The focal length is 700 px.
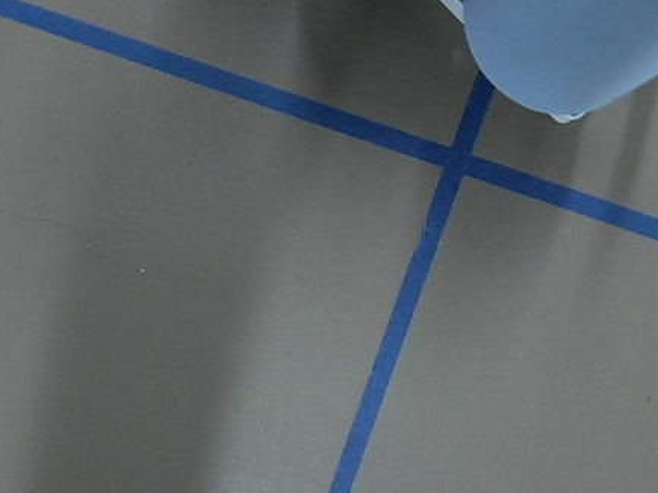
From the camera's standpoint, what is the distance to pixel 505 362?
33.2 cm

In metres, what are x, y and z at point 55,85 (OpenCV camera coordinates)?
(-0.128, -0.075, 0.322)

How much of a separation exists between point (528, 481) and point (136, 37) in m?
0.28

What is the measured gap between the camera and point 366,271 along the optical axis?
0.33 m

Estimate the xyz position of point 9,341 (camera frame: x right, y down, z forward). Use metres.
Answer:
(-0.152, 0.045, 0.328)

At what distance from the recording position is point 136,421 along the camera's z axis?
1.084 feet

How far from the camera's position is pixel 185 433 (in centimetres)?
33.1

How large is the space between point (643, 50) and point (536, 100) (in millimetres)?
50

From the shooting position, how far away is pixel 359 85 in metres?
0.33

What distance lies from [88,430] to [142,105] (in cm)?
15.7

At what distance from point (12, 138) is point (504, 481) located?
284 mm

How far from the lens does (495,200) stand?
0.33 m

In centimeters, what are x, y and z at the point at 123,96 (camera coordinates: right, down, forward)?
(-9.6, -7.0, 32.3)

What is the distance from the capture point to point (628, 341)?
1.093 feet

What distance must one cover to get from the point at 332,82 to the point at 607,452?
0.716 ft

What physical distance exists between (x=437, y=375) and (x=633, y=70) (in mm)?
166

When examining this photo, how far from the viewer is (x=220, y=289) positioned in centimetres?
32.8

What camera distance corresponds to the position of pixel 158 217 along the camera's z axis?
326 millimetres
